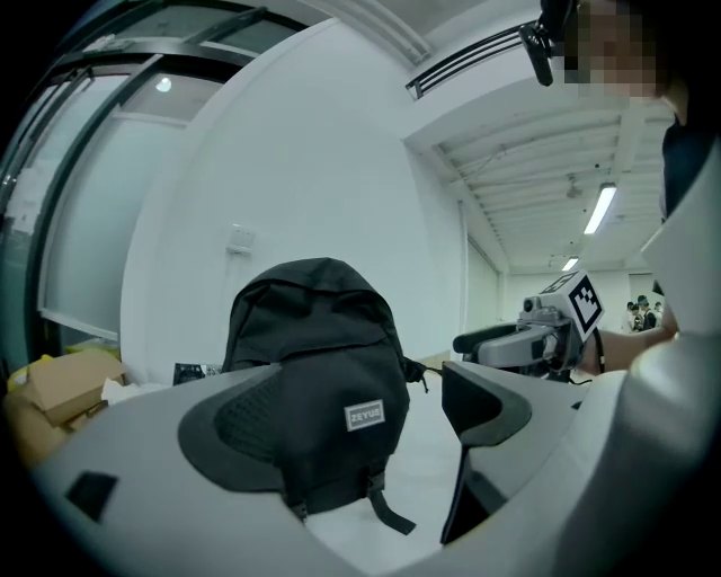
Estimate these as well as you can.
Depth reading at the black backpack at column 316, row 337 (meters)? Tell me briefly. About 0.221 m.
Straight-line distance, the black backpack at column 316, row 337 to pixel column 359, row 157 (meters)? Tell me briefly. Around 1.020 m, point to point.
Estimate depth: pixel column 362, row 311. Report lengths in meters. Tell me briefly. 0.269 m, roughly.
